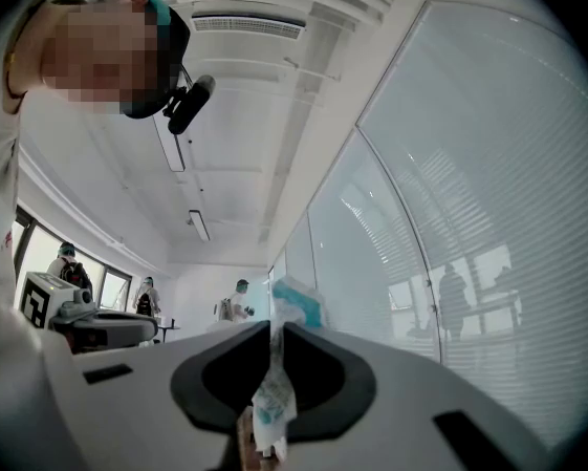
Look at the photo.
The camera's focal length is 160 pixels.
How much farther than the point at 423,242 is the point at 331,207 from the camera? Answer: Approximately 33.6 in.
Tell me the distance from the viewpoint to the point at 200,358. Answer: About 2.2 in from the camera.
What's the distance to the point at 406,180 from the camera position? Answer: Approximately 28.5 in.
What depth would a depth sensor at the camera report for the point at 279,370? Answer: Somewhere near 3.6 in.
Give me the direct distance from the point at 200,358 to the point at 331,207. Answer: Straight line: 59.2 in.
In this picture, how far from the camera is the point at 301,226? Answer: It's about 87.1 in away.
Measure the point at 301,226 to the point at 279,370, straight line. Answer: I'd say 84.1 in.
